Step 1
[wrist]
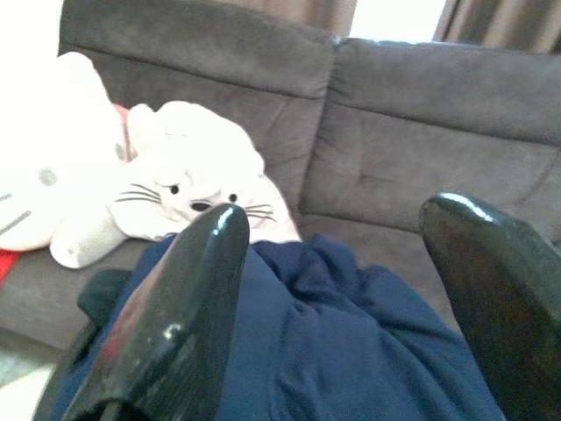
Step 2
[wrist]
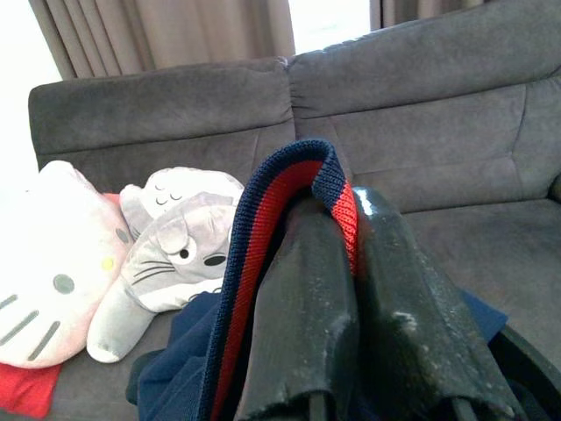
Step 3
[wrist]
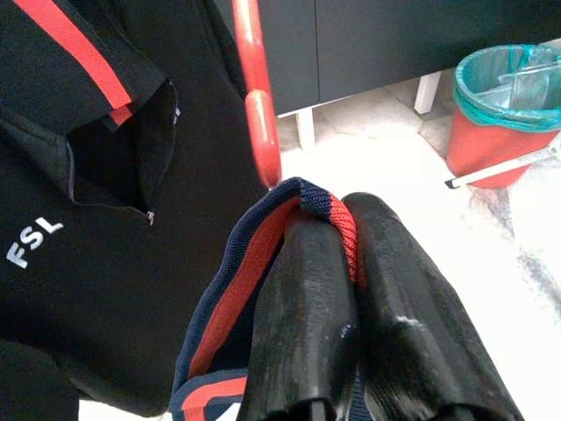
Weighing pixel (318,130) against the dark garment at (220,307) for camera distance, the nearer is the dark garment at (220,307).
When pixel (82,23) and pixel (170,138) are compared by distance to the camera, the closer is pixel (82,23).
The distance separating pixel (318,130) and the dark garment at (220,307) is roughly 1.072 m.
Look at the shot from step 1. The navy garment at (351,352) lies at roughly 0.218 m from the camera.
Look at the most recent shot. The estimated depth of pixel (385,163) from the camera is 1.015 m.
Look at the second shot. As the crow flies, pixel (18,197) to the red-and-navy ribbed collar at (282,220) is 0.902 m.
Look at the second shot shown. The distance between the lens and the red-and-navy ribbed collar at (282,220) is 0.085 m.
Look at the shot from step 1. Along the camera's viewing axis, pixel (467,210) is 0.082 m out.
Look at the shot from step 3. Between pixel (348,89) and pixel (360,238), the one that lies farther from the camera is pixel (348,89).
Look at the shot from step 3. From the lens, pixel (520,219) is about 0.860 m away.
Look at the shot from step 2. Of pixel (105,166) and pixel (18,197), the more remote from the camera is pixel (105,166).
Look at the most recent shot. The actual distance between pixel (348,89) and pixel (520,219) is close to 0.520 m.
